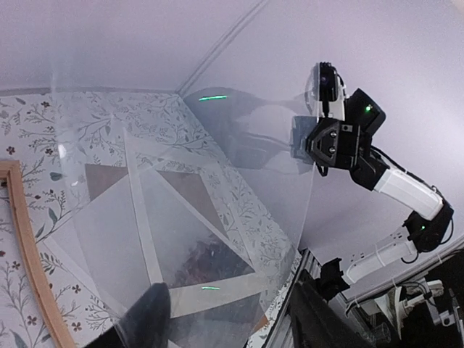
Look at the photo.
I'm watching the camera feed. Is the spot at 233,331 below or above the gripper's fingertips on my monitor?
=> Below
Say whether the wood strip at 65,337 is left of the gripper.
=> Yes
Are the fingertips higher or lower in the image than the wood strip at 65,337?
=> Higher
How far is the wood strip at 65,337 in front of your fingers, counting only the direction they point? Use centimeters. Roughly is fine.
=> 3 cm
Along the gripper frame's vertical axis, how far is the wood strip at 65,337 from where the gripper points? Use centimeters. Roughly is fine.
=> 18 cm down
